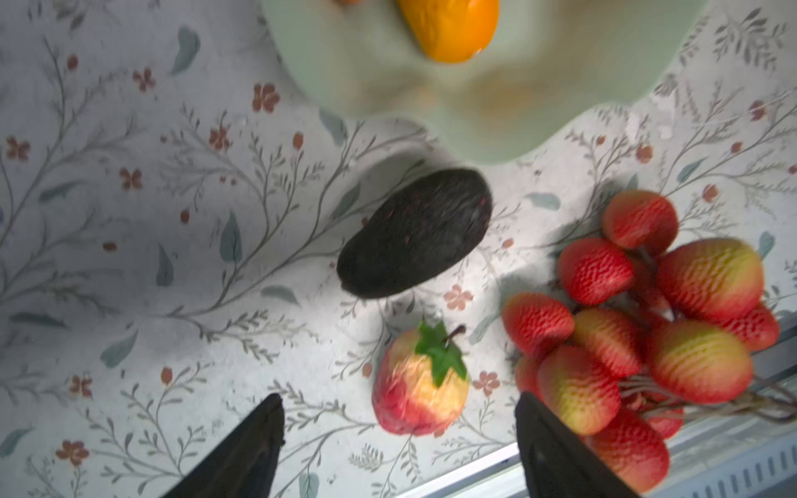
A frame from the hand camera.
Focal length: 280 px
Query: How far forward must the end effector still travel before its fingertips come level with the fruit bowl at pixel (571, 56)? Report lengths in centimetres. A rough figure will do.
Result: approximately 12 cm
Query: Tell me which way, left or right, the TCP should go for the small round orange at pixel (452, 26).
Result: right
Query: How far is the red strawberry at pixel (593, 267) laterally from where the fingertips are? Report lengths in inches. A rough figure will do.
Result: right: 5 in
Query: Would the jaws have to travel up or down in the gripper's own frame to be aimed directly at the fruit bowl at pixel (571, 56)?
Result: up
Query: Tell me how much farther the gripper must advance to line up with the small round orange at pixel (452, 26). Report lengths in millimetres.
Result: approximately 102 mm
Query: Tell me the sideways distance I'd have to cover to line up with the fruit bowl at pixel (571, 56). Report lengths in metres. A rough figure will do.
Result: right: 0.10 m
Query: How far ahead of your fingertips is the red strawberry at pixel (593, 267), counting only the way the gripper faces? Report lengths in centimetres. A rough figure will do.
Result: approximately 8 cm
